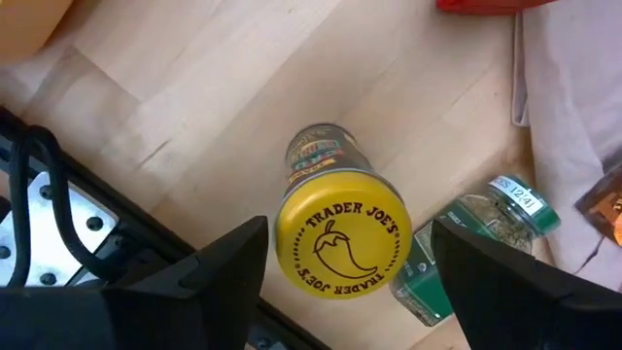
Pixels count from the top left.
How far is the spot at pixel (x=273, y=125) from me, looking through this camera? (in centimeters) Tell me briefly.
=> Roughly 20.0 cm from the viewpoint.
How far back from the lens is the spot at pixel (x=392, y=214)? (in centimeters) Tell me briefly.
=> About 10.8 cm.
I'm trying to tell which is farther from the camera, the spot at pixel (x=415, y=275) or the spot at pixel (x=351, y=230). Answer in a sentence.
=> The spot at pixel (x=415, y=275) sits farther back.
How far is the spot at pixel (x=273, y=125) from the spot at pixel (x=271, y=36)? (in centimeters) Tell me briefly.
=> Roughly 5.2 cm.
What's the range from the camera to the spot at pixel (x=518, y=226)? (in centimeters) Tell me briefly.
=> About 18.5 cm from the camera.
Camera-to-spot at pixel (x=185, y=186) range? (in centimeters) Tell me briefly.
=> Depth: 21.0 cm.
Kindly provide the distance between the spot at pixel (x=518, y=226) and the spot at pixel (x=415, y=275). (in centimeters) Answer in a sentence.
=> That's roughly 6.7 cm.
Estimate depth: the spot at pixel (x=271, y=36). (in centimeters) Tell me briefly.
=> About 18.3 cm from the camera.
